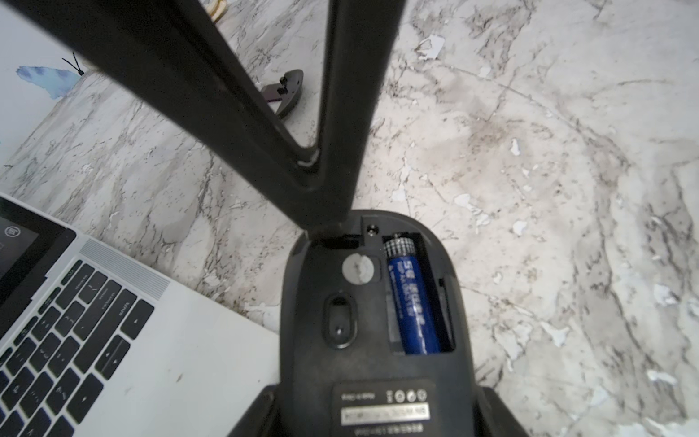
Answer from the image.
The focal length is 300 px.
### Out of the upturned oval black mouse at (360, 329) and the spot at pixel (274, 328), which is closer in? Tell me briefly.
The upturned oval black mouse at (360, 329) is closest.

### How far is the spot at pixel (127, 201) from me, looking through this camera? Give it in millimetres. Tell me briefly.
The spot at pixel (127, 201) sits about 253mm away.

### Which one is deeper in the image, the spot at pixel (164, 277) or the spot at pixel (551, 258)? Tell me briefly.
My answer is the spot at pixel (164, 277).

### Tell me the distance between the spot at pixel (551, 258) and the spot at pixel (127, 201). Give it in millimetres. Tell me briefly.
Estimated: 290mm.

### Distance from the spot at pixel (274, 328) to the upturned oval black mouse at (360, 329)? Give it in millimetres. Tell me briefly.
approx 70mm

